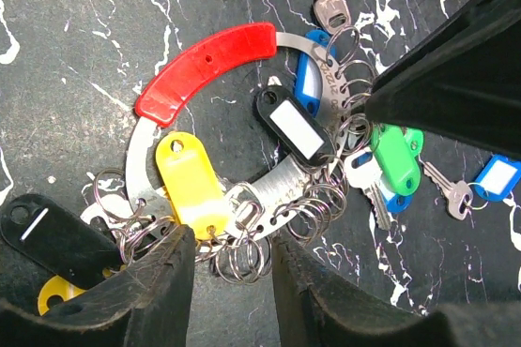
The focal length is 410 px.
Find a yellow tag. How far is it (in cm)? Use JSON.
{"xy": [202, 211], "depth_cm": 17.4}
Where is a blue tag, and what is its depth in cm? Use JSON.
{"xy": [503, 172], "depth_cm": 28.2}
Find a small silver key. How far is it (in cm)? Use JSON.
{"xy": [456, 190], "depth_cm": 27.0}
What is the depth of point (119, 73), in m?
0.170
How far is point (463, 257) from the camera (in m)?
0.276
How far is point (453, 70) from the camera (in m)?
0.159
